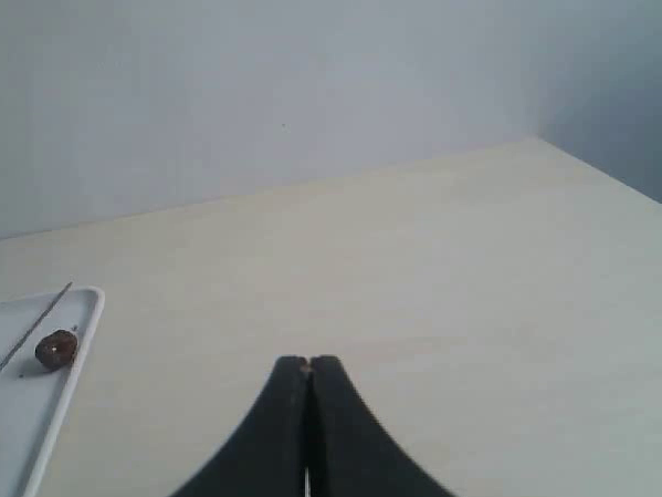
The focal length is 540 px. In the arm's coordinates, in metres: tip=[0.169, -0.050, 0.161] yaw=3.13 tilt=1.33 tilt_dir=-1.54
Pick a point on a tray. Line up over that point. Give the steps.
Tray: at (24, 404)
Where the gripper would land: below the image
Error right in the image ≈ -0.231 m
Error up in the image ≈ 0.185 m
Image right, in the arm's axes = (cos(yaw), sin(yaw)) = (cos(3.13), sin(3.13)) = (-1.000, 0.012)
Image up, in the arm's axes = (-sin(yaw), cos(yaw)) = (-0.012, -1.000)
Move = error right * image right + error up * image up = -0.231 * (-1.000, 0.012) + 0.185 * (-0.012, -1.000) = (0.229, -0.188) m
Target = tip + move = (0.169, -0.050) + (0.229, -0.188) = (0.398, -0.238) m
Length of the move = sqrt(0.229^2 + (-0.188)^2) = 0.296 m
Lined up before the move (within 0.02 m)? 0.296 >= 0.02, so no
